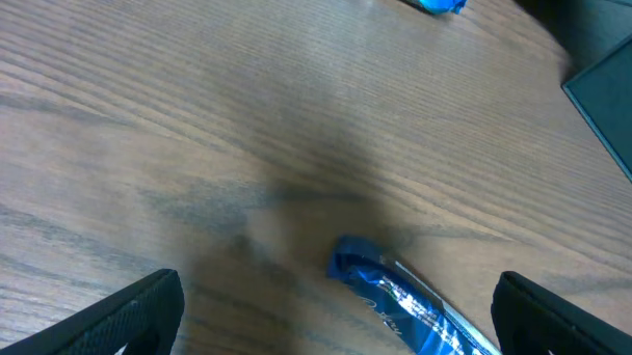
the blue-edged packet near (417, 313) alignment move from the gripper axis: Right by 4.3 cm, down by 7.0 cm.
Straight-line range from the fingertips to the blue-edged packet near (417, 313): 9.7 cm.
